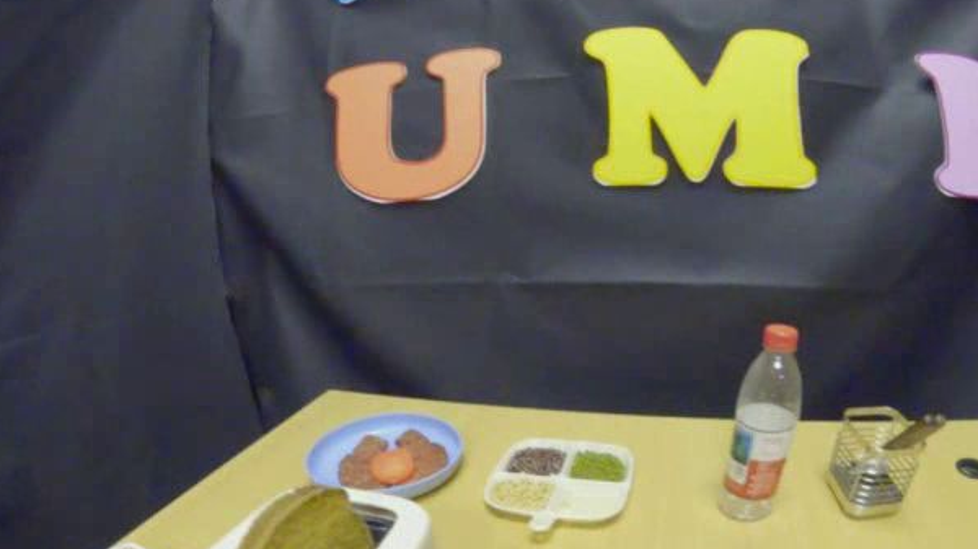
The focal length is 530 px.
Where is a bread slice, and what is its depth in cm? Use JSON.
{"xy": [308, 546], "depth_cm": 21.2}
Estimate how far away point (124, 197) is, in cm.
62.7
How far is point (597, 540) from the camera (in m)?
0.480
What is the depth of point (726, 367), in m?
0.828
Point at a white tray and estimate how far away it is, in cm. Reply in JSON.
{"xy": [582, 500], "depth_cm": 52.1}
